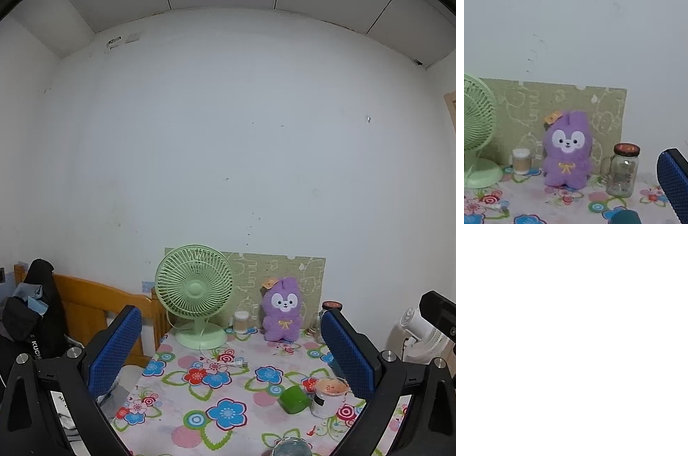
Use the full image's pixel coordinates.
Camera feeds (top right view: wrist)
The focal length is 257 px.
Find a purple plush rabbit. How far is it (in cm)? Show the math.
Pixel: (567, 153)
Endpoints: (544, 149), (591, 150)
Span in pixels = sqrt((591 - 544)^2 + (150 - 149)^2) = 47 px
Actual span: about 13.6 cm
Depth = focal length * actual span / span in pixels = 257 * 13.6 / 47 = 74.4 cm
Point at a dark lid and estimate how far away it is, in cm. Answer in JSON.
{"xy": [626, 149], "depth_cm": 63.2}
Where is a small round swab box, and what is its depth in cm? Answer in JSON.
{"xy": [521, 160], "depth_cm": 74.6}
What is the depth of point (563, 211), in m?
0.56
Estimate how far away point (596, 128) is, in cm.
76.4
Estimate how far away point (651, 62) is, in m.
0.73
